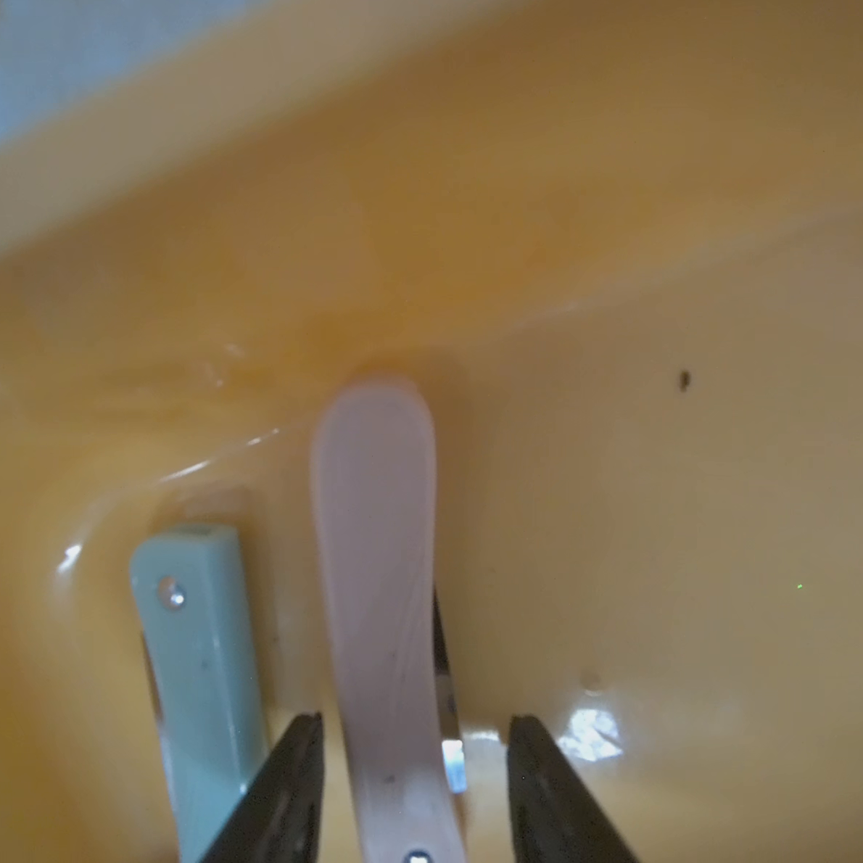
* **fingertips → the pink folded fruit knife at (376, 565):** 3.1 cm
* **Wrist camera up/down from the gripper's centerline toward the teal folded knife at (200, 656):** Up
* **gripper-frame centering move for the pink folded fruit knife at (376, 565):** Left: 0.4 cm and up: 3.0 cm
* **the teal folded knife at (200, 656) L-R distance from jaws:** Left: 3.7 cm
